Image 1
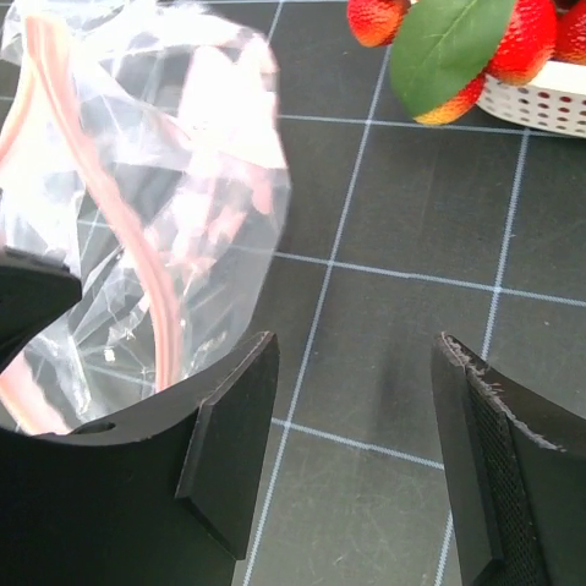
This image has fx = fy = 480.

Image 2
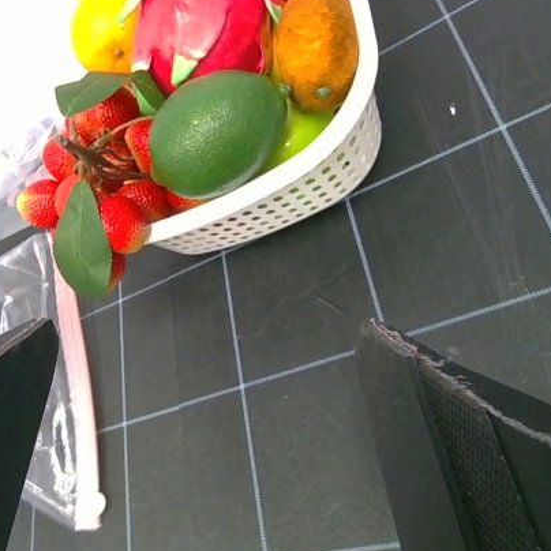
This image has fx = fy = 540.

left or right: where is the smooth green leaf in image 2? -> left
